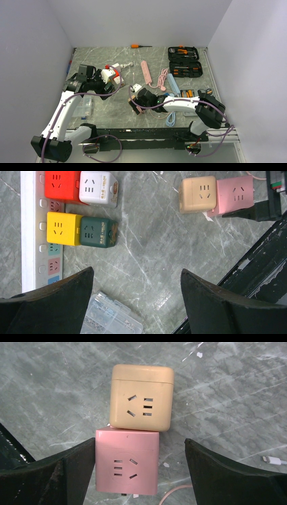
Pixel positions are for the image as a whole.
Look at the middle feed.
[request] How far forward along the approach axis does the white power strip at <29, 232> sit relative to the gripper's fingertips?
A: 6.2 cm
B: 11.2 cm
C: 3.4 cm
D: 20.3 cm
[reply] B
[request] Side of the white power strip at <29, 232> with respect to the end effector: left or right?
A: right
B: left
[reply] B
